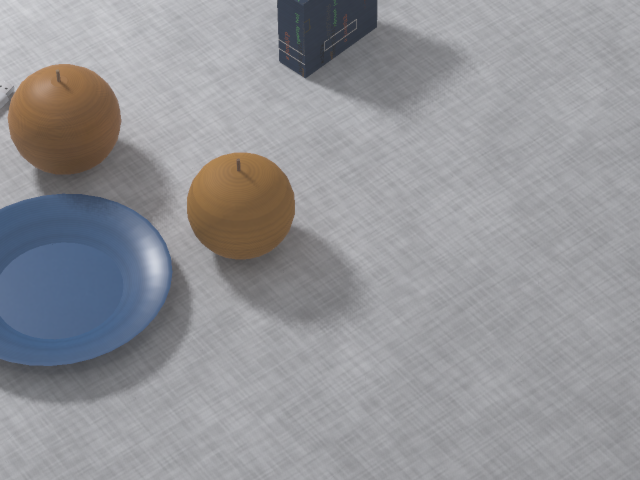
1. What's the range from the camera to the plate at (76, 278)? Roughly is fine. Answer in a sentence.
The plate at (76, 278) appears at a camera distance of 139cm.
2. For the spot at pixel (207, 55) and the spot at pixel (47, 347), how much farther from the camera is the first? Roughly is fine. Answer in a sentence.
The additional distance from the camera to the spot at pixel (207, 55), beyond the spot at pixel (47, 347), is 21cm.
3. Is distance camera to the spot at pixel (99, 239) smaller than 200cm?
yep
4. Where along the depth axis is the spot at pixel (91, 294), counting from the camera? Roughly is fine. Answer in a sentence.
Relative to the camera, the spot at pixel (91, 294) sits at a depth of 138cm.
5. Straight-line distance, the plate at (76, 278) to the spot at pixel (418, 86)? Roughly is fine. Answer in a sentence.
The 3D distance between the plate at (76, 278) and the spot at pixel (418, 86) comes to 32cm.
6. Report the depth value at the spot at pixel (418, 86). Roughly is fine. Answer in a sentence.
The spot at pixel (418, 86) is at a depth of 153cm.
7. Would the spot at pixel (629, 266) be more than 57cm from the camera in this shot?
yep
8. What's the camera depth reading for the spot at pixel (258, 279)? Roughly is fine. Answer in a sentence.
The spot at pixel (258, 279) appears at a camera distance of 140cm.
